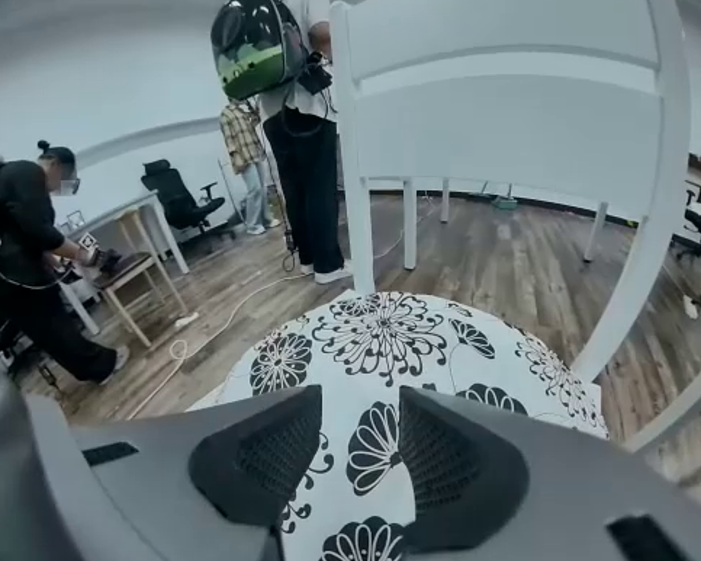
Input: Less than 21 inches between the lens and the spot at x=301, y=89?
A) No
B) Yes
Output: A) No
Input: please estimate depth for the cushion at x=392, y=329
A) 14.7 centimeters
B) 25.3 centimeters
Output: B) 25.3 centimeters
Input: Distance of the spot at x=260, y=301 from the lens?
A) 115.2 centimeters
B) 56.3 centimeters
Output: A) 115.2 centimeters
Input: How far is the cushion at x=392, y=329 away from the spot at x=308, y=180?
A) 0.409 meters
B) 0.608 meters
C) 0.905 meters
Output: C) 0.905 meters
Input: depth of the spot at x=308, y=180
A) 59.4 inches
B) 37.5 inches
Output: B) 37.5 inches
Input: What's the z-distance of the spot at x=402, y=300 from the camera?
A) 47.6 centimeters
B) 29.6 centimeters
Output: B) 29.6 centimeters
